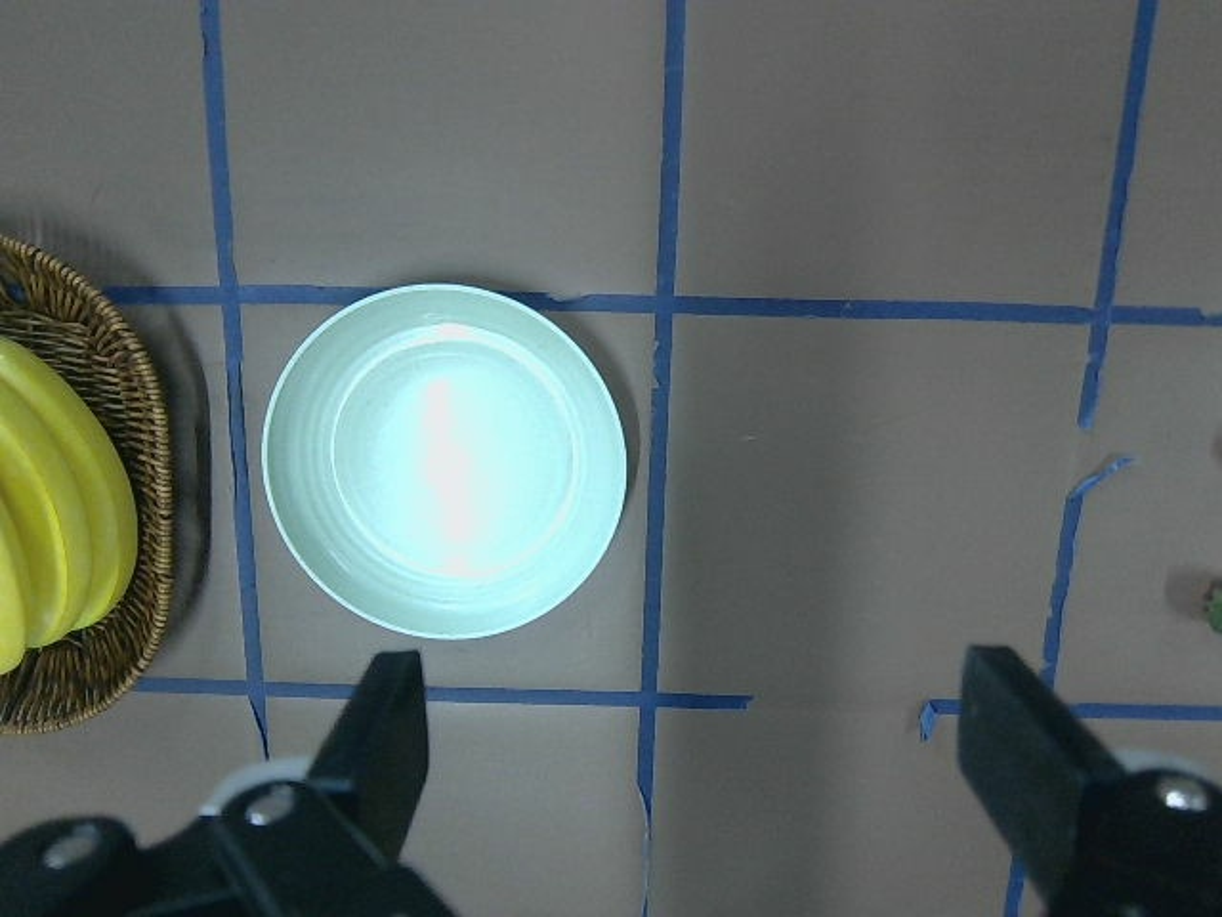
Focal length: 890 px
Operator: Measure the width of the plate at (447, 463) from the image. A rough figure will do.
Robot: 8 inches.
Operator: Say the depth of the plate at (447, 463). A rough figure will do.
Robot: 20 inches.
